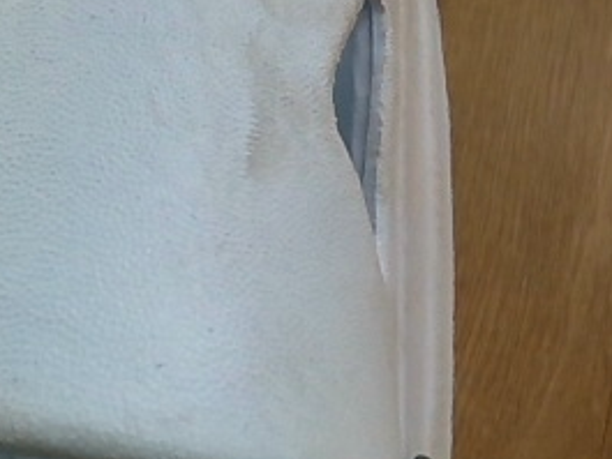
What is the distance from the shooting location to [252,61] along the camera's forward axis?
0.277 feet

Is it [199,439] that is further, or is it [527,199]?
[527,199]

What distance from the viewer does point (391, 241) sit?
0.102 m

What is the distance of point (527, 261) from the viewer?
0.392 metres

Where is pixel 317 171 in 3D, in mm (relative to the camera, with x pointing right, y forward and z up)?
(1, 84, 5)

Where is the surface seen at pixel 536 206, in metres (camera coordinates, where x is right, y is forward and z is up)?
(0.100, 0.399, 0.010)

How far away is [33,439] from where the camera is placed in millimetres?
64

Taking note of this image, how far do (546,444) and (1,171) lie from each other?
0.330 m

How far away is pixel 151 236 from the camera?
0.240ft

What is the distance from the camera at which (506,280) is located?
391mm

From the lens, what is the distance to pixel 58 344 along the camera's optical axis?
0.220 feet

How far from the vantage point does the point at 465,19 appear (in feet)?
1.419

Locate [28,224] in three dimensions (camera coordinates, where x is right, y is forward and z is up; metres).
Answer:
(-0.022, 0.072, 0.000)

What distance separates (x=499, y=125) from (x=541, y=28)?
51 millimetres

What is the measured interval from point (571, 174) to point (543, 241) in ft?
0.107

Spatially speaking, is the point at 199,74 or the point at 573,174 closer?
the point at 199,74

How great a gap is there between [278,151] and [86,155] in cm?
1.7

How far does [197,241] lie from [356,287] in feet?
0.056

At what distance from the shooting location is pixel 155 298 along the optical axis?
0.071 meters

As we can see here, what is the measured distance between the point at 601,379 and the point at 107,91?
1.087ft

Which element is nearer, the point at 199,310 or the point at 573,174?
the point at 199,310
